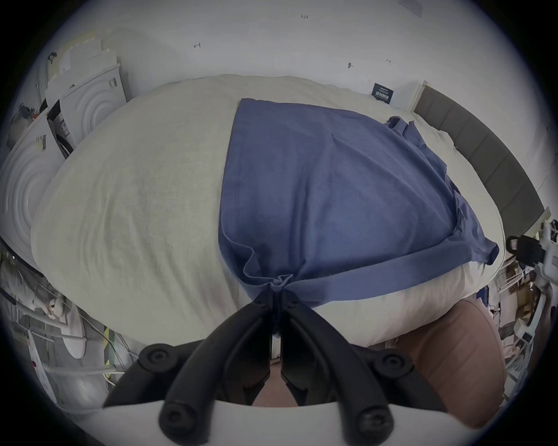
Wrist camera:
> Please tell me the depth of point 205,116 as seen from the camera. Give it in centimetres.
30.9 centimetres
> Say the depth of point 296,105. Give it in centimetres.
36.1 centimetres
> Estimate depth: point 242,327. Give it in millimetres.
65 millimetres
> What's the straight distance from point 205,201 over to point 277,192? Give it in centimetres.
9.1 centimetres
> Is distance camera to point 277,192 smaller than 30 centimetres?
yes
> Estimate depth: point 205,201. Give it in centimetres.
19.1 centimetres
